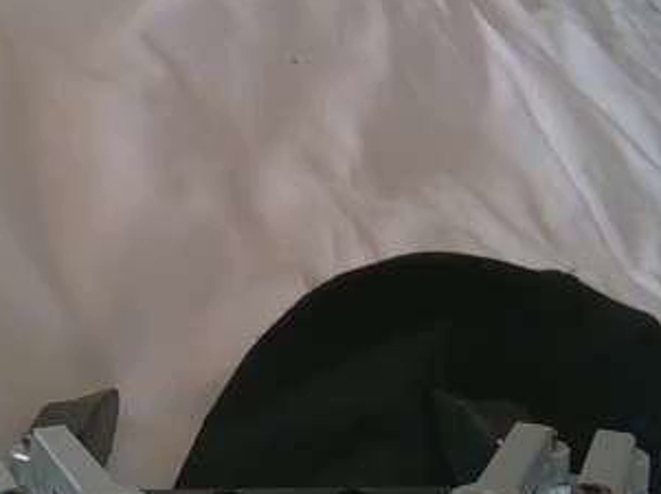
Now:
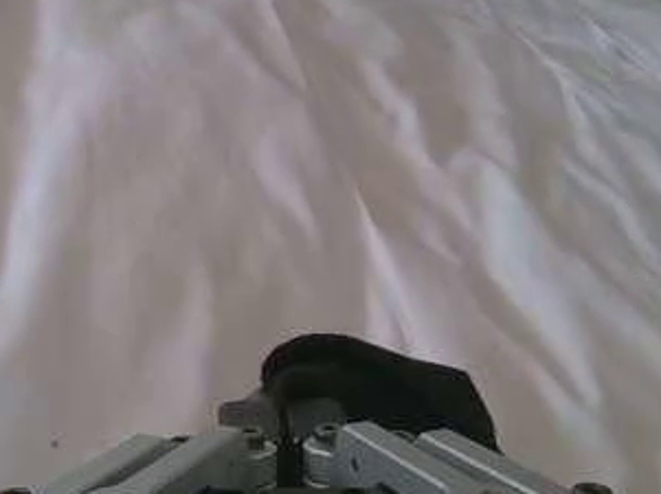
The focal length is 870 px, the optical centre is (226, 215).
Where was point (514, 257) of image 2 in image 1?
[594, 81]
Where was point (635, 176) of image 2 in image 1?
out of view
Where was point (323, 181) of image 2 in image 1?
out of view
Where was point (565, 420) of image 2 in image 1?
[640, 177]
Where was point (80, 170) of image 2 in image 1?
out of view
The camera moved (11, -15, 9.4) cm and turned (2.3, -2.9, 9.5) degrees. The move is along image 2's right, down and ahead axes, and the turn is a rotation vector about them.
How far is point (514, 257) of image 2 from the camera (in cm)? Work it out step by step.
In image 1: (594, 81)
Lens distortion: small
With the camera's turn undone = (594, 81) rotated by (-2.3, 2.9, -9.5) degrees = (619, 50)
Parallax in y = 50 - 257 = -207 px
Pixels from centre = 50 - 215 = -165 px
Depth = (focal length · move down - pixels from centre · move ahead) / parallax = (870 · (-15) - (-165) · 9.4) / (-207) = (-13050 - (-1551)) / (-207) = -11499 / (-207) = 55.6 cm
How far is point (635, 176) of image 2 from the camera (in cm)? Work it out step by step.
In image 1: out of view, so can't triangulate
Depth by eye ≈ 77.2 cm
